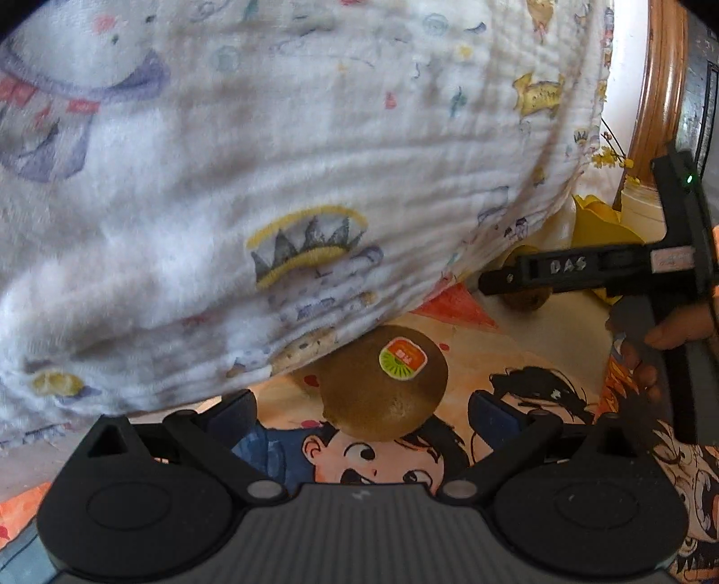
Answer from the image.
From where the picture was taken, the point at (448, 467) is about 6 in away.
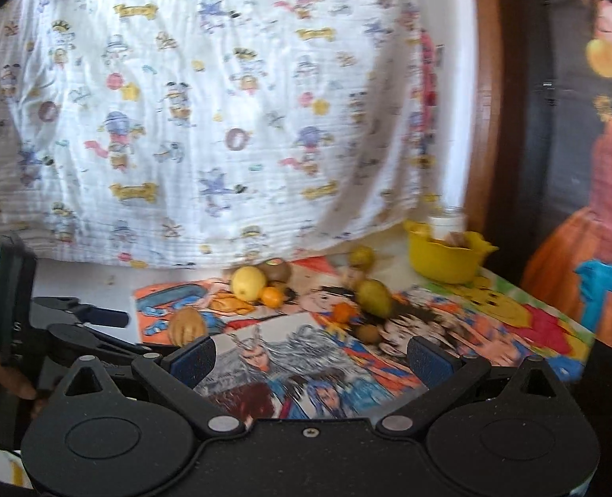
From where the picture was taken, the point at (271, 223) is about 19 in away.
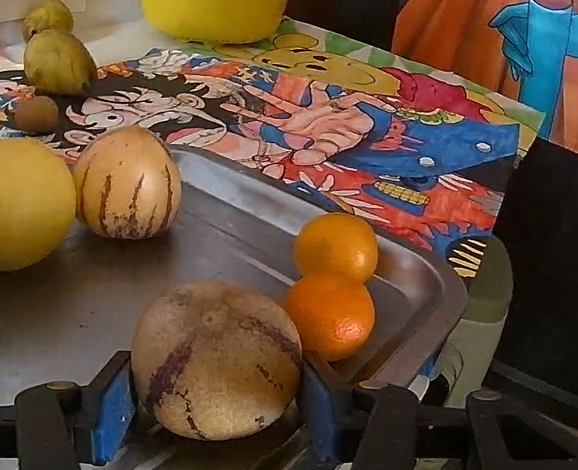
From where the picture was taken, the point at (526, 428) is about 3 in away.
